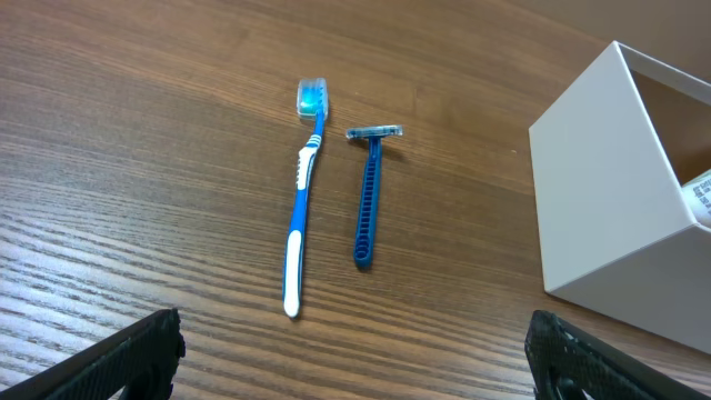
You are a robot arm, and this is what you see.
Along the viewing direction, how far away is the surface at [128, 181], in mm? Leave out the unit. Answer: 214
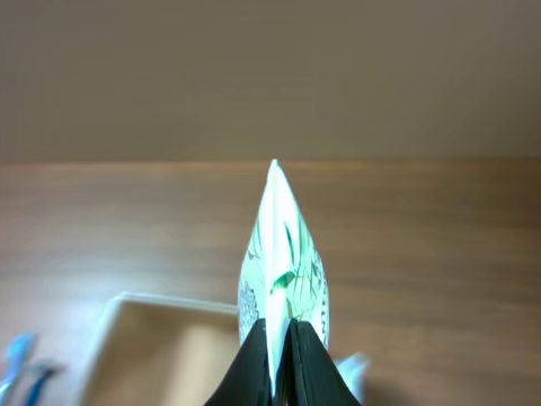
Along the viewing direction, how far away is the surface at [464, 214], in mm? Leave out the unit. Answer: 546
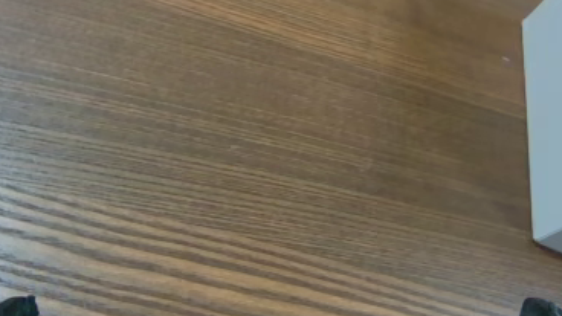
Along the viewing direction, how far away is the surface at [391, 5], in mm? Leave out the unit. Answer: 326
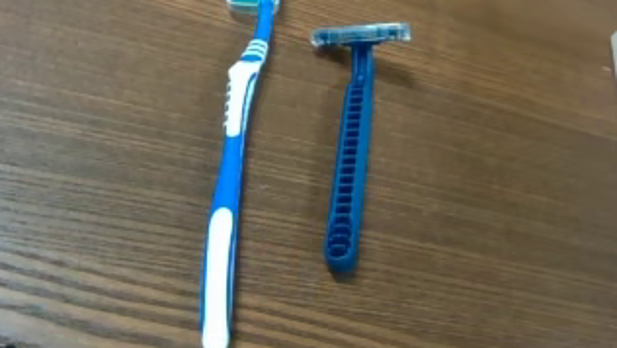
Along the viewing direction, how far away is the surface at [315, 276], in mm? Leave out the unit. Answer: 226
